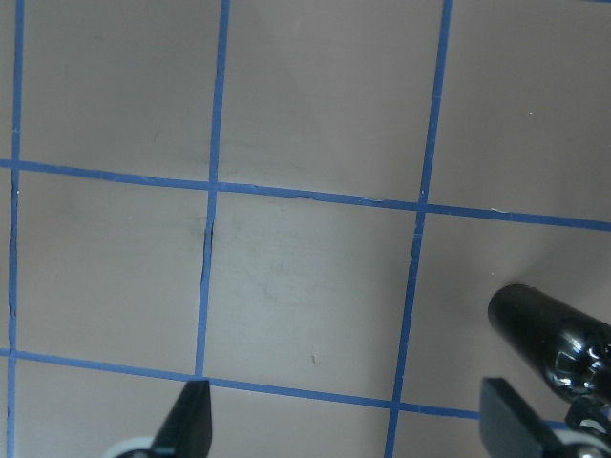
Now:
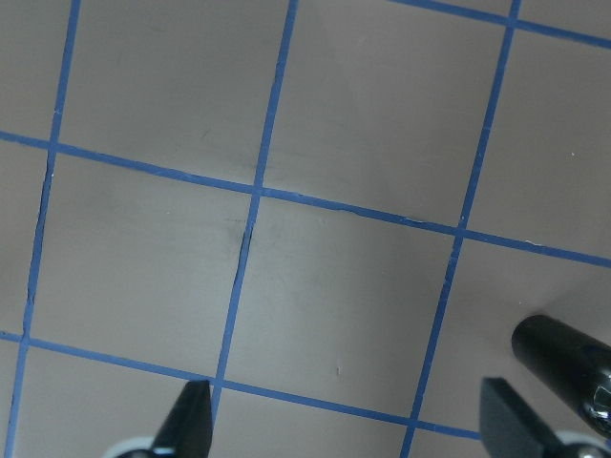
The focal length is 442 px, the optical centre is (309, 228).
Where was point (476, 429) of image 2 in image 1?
[462, 407]
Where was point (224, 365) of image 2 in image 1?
[202, 362]
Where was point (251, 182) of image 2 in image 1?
[206, 178]
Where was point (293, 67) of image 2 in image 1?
[234, 59]
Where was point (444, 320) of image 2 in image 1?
[415, 298]
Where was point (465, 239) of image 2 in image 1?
[427, 214]
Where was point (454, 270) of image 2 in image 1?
[420, 246]
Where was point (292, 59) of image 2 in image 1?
[232, 51]
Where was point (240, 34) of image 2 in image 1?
[178, 33]
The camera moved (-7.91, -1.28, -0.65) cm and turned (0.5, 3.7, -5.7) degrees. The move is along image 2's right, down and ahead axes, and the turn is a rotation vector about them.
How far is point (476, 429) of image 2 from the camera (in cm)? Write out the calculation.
Same point in image 1: (462, 407)
Lens distortion: small
With the camera's turn undone = (462, 407) rotated by (-0.5, -3.7, 5.7) degrees = (413, 421)
Parallax in x = 413 - 476 = -63 px
Pixels from centre = 413 - 309 = 104 px
Depth = (focal length * move right - pixels from centre * move ahead) / parallax = (442 * (-7.91) - 104 * (-0.65)) / (-63) = (-3496.22 - (-67.6)) / (-63) = -3428.62 / (-63) = 54.4 cm
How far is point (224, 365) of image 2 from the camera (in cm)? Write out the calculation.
Same point in image 1: (202, 362)
Lens distortion: small
With the camera's turn undone = (202, 362) rotated by (-0.5, -3.7, 5.7) degrees = (158, 356)
Parallax in x = 158 - 224 = -66 px
Pixels from centre = 158 - 309 = -151 px
Depth = (focal length * move right - pixels from centre * move ahead) / parallax = (442 * (-7.91) - (-151) * (-0.65)) / (-66) = (-3496.22 - 98.15) / (-66) = -3594.37 / (-66) = 54.5 cm
